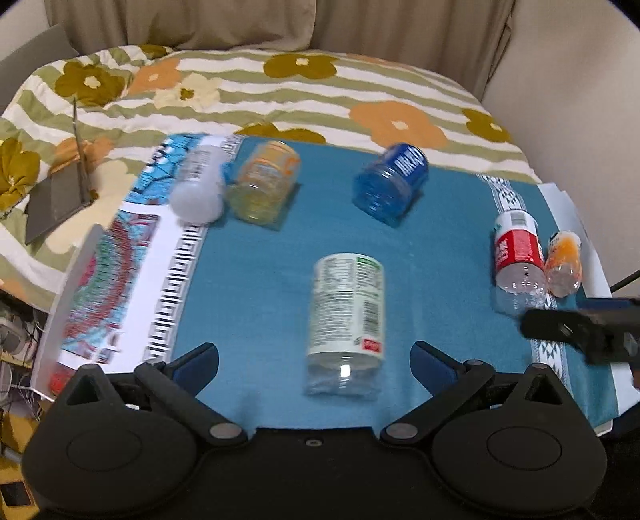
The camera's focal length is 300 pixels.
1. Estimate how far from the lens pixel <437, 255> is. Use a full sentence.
The camera sees pixel <437, 255> at a depth of 32.4 cm.
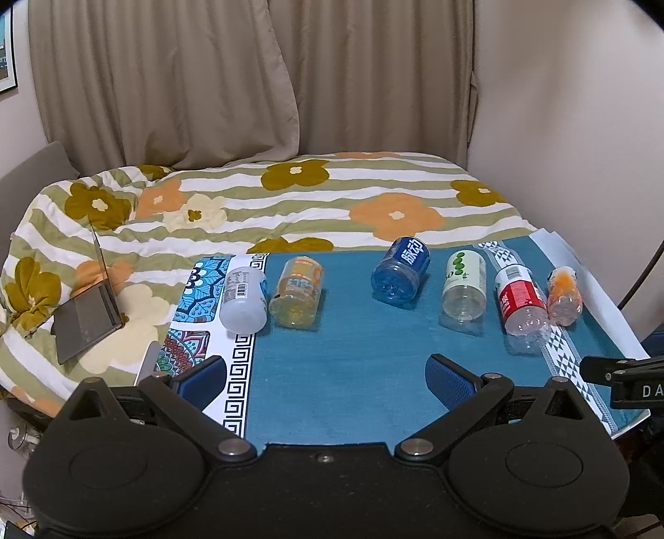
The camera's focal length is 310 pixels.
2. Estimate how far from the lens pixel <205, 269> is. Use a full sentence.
The camera sees pixel <205, 269> at a depth of 49.0 cm.
